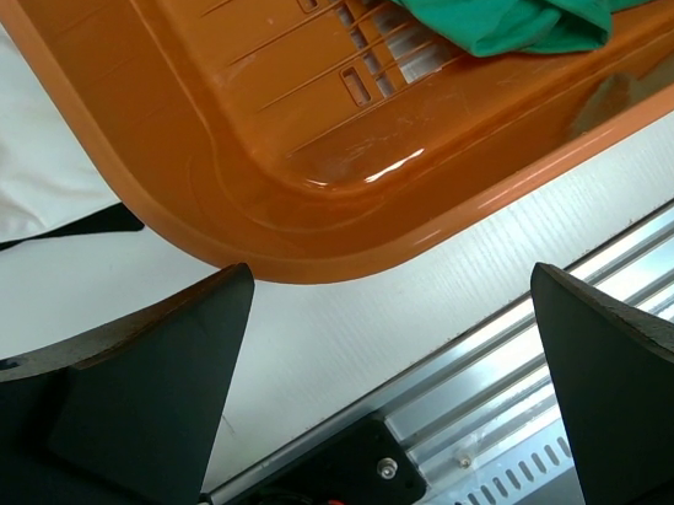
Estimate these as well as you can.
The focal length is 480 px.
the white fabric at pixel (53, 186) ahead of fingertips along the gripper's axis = 106 millimeters
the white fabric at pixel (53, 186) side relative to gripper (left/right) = left
